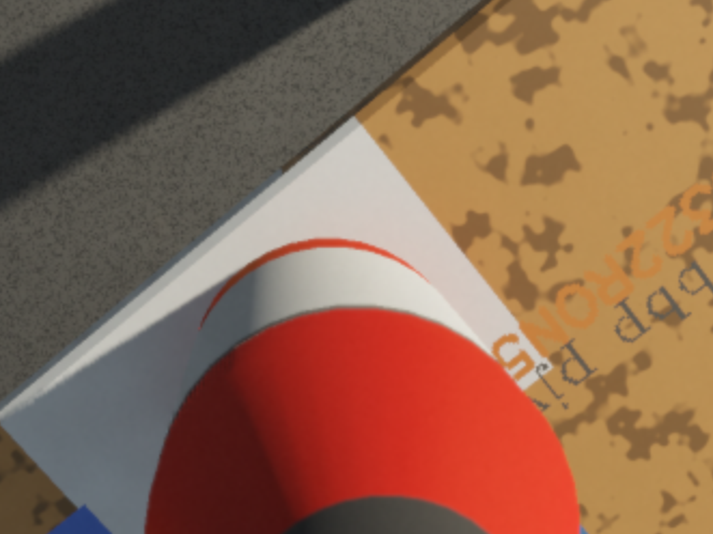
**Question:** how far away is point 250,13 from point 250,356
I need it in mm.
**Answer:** 930mm

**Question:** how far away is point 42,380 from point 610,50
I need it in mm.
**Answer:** 124mm

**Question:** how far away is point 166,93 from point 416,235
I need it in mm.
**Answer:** 847mm

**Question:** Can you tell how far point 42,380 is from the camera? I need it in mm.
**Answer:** 221mm

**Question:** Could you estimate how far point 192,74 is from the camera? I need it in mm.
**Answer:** 1034mm

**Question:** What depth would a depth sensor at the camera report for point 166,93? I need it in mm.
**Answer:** 1035mm

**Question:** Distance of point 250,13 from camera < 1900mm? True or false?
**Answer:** true

